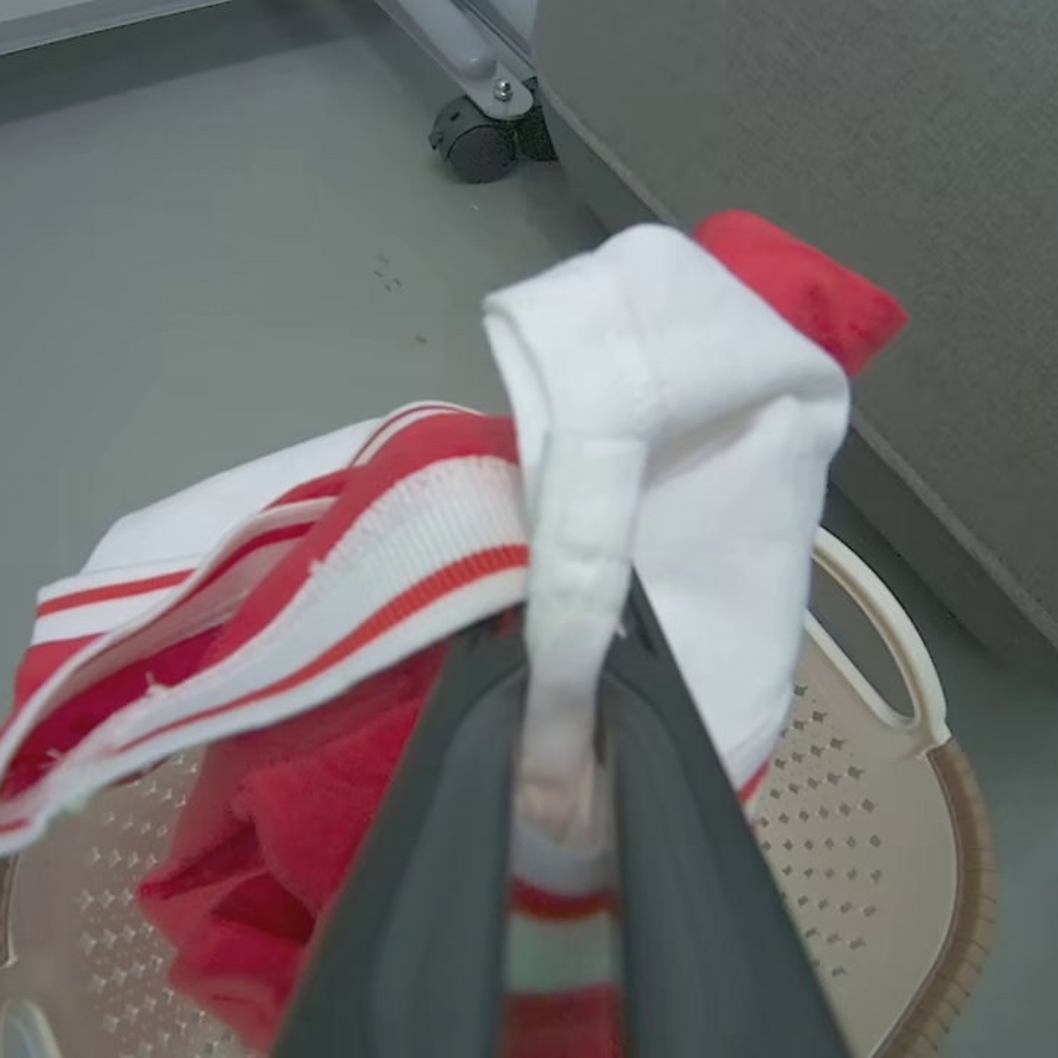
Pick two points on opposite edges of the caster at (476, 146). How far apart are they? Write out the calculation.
Actual size ≈ 6.7 cm
Endpoints: (437, 122), (512, 168)
Size in the image = √((512 - 437)² + (168 - 122)²) = 88 px
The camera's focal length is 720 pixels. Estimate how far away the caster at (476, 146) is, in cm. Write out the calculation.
Distance from the camera = focal length · actual size / size in the image = 720 · 6.7 / 88 = 54.8 cm
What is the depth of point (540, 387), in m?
0.096
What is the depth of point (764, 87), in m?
0.335
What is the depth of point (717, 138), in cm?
36.9
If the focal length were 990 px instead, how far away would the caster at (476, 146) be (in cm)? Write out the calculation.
Distance from the camera = focal length · actual size / size in the image = 990 · 6.7 / 88 = 75.4 cm
